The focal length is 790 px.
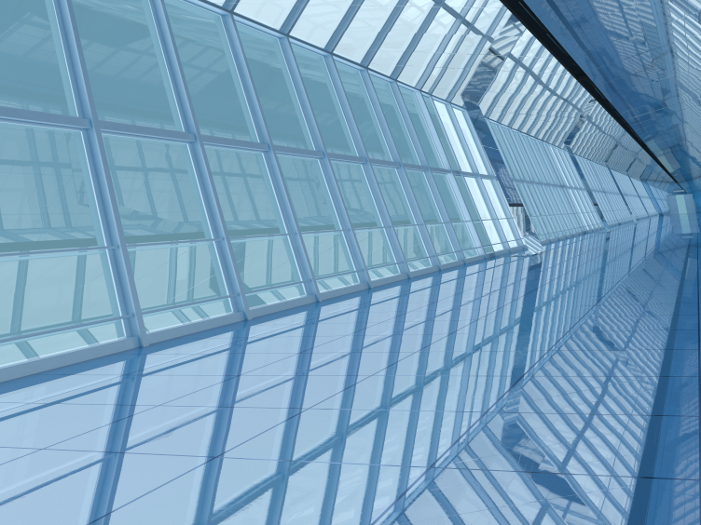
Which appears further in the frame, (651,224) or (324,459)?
(651,224)

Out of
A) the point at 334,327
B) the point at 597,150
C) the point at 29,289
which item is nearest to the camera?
the point at 334,327

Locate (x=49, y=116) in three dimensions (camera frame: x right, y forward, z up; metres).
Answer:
(-3.03, 7.89, 1.39)

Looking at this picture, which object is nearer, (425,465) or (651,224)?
(425,465)

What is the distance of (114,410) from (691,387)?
3293 millimetres

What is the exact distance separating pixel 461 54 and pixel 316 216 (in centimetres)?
2113

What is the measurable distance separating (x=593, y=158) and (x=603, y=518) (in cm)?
5356

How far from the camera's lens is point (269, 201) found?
3660 centimetres

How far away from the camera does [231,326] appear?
9.52 meters

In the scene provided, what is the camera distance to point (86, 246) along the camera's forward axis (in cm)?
4449

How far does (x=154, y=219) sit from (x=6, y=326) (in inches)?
475

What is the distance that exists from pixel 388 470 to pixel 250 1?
891 cm

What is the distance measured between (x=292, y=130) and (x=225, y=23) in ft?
80.2

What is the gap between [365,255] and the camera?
3365 centimetres

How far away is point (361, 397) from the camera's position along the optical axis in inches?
201

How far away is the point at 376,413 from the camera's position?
4.68 m

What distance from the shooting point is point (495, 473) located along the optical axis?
3.51 meters

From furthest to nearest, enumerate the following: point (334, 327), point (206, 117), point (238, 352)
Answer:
point (206, 117), point (334, 327), point (238, 352)

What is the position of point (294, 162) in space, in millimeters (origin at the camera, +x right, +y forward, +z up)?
(-2519, 36031, 4310)

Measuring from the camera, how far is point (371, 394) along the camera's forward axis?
5202 mm

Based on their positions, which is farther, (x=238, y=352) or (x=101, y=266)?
(x=101, y=266)

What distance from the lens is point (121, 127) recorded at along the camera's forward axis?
8.91m

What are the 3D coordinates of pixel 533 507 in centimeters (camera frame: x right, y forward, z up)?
(62, 310, -78)
